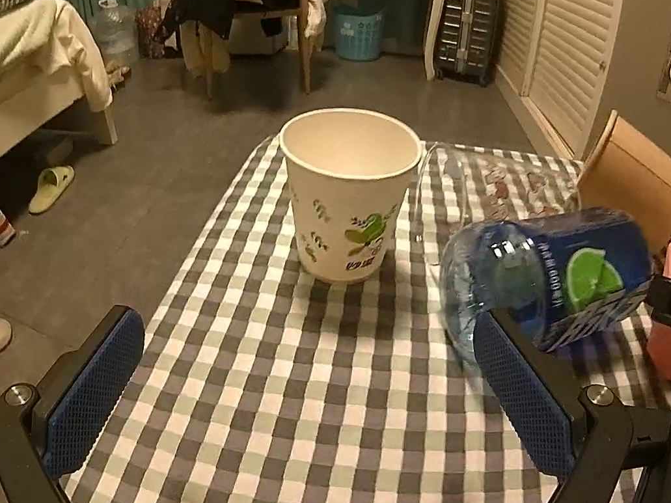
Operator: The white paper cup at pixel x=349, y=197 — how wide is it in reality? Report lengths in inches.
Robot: 2.3 inches.
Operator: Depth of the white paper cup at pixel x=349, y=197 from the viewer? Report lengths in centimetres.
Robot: 17.7 centimetres.
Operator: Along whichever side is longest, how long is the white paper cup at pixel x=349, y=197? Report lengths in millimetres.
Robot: 93 millimetres.
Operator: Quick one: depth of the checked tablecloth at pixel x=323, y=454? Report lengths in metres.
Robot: 0.140 metres.
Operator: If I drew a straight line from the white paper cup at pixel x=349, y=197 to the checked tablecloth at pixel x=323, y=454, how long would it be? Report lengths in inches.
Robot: 4.4 inches.
